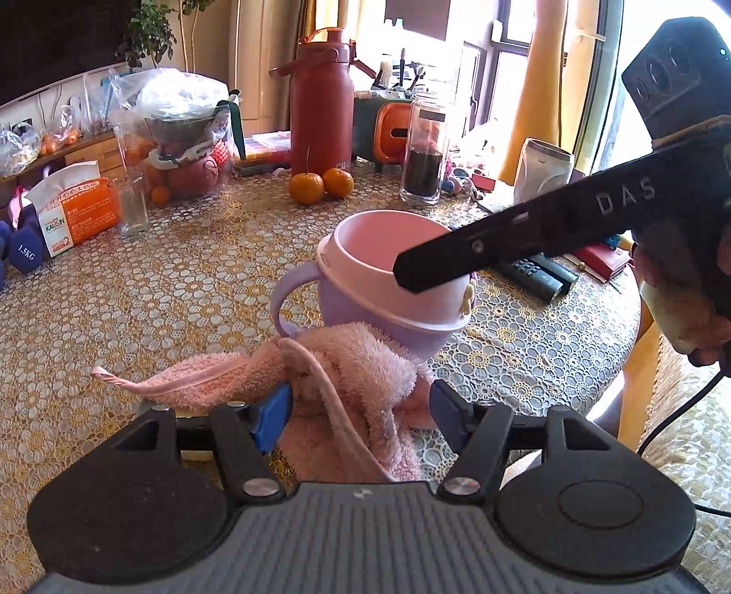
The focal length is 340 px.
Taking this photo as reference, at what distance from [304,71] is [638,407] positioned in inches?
33.47

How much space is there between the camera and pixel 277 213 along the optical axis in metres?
0.450

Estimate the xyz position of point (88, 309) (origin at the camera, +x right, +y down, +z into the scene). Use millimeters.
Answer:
(-281, 4, 269)

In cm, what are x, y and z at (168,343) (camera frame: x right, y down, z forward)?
(-16.1, 3.2, 25.2)

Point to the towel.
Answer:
(346,388)

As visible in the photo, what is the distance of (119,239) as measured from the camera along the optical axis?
14.79 inches

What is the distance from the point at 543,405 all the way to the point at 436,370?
0.310 feet

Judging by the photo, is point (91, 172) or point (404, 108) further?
point (404, 108)

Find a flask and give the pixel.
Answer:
[321, 105]

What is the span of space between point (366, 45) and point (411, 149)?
54.85 inches

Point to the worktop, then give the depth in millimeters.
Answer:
[182,292], 303 millimeters

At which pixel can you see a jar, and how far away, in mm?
[425, 151], 462 mm

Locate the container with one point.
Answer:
(389, 283)

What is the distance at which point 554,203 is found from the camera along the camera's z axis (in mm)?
95

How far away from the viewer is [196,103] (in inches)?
15.42

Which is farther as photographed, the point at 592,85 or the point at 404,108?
the point at 592,85

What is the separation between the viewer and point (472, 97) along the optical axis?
2.244m

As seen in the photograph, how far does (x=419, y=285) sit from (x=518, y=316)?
8.60 inches

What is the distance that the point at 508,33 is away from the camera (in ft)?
6.200

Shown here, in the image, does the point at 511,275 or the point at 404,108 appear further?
the point at 404,108

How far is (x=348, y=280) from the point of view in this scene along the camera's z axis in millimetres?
176

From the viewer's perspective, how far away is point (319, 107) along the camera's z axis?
0.446 meters
